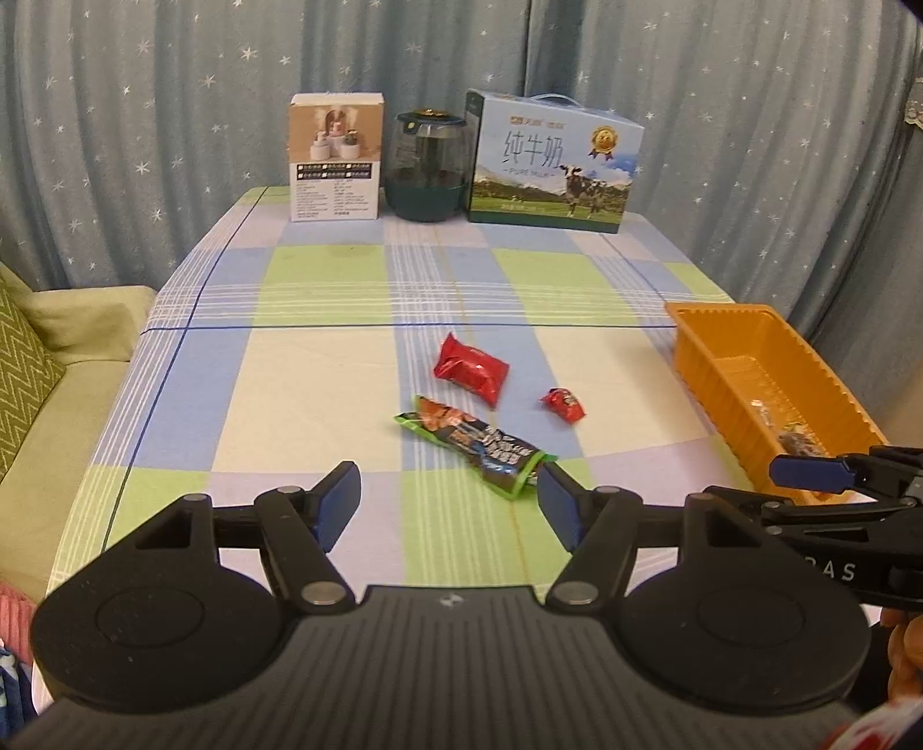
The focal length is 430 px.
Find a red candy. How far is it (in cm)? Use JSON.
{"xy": [469, 368], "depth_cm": 35.8}
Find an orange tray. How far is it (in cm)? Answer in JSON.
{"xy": [738, 355], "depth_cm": 46.4}
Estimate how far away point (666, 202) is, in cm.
87.8
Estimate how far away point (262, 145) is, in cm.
70.1
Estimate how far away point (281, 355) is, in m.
0.382
